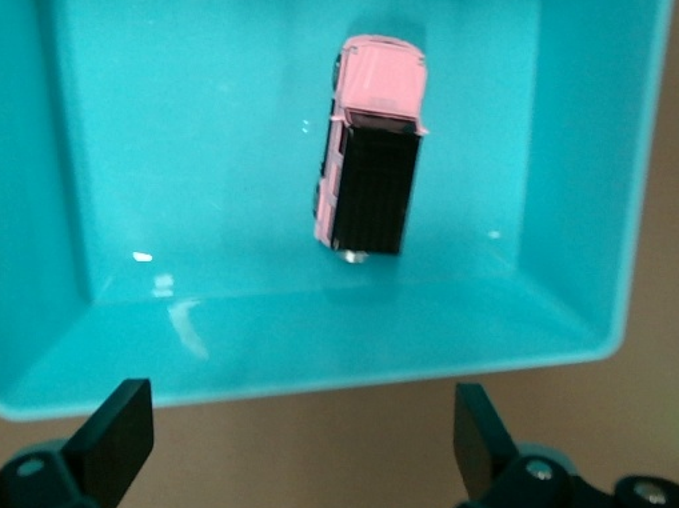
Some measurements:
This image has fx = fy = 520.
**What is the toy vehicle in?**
A turquoise plastic bin

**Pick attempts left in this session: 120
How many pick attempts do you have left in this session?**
I have 120 pick attempts left.

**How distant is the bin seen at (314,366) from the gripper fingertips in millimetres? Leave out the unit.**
111

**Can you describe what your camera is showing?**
A pink and black toy vehicle sits in a turquoise plastic bin on a brown surface, with two black gripper fingers at the bottom of the view.

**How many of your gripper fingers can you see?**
Two fingers

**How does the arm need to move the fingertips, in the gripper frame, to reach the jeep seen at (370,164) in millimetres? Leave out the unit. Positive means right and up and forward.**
(26, 69, 113)

